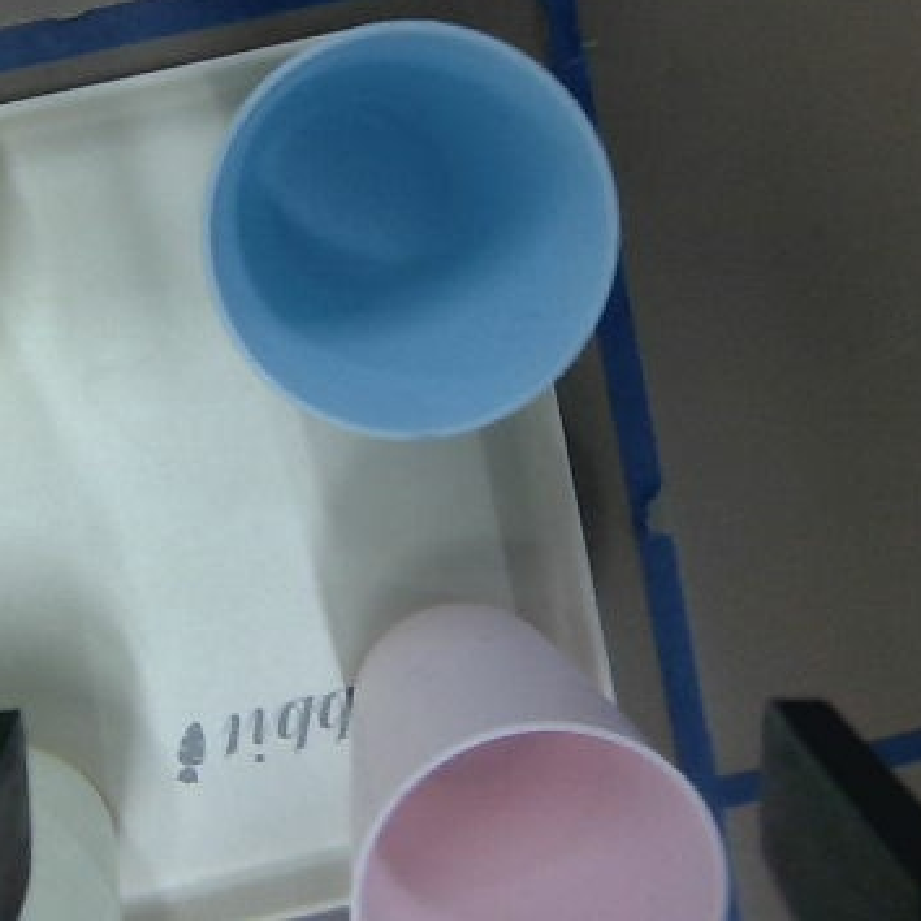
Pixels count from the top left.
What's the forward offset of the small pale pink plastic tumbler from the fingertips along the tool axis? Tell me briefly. 108 mm more.
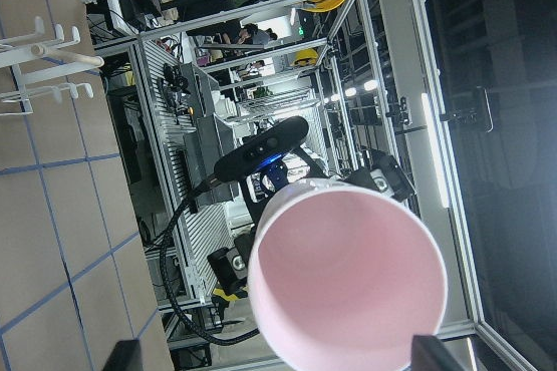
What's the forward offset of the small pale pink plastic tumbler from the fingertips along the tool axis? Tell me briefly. 132 mm more.
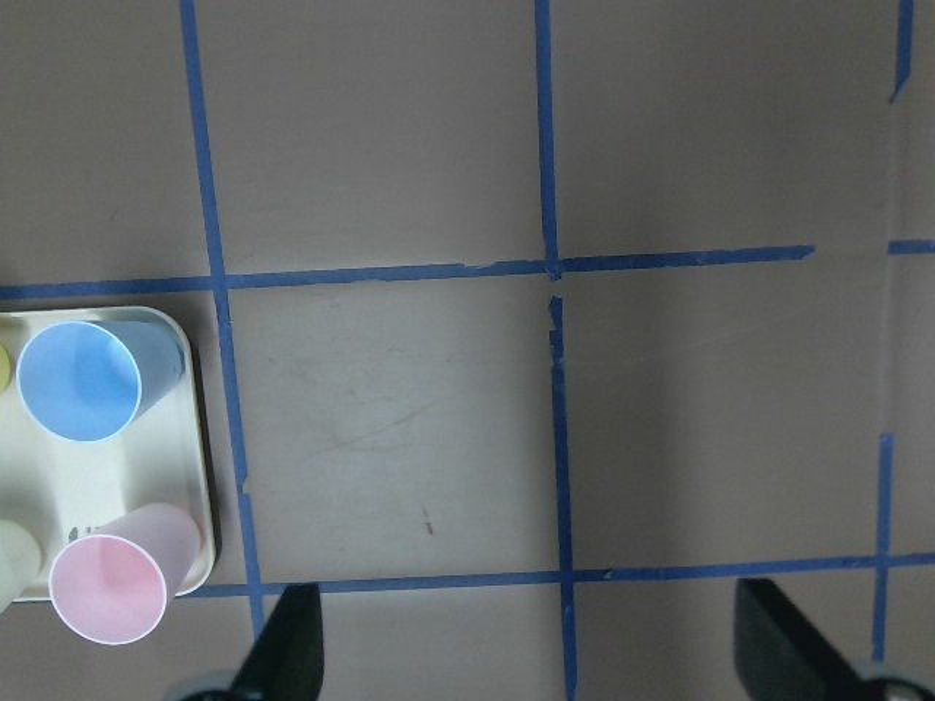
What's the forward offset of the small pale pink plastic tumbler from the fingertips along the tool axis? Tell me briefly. 299 mm more.
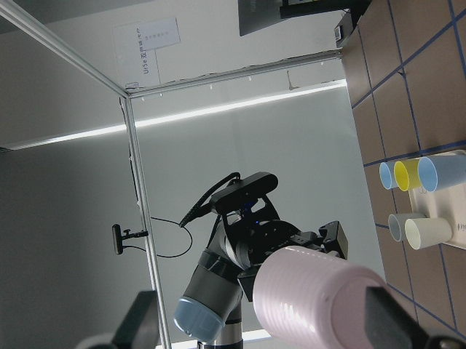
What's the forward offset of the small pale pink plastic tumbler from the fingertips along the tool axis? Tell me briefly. 67 mm more.
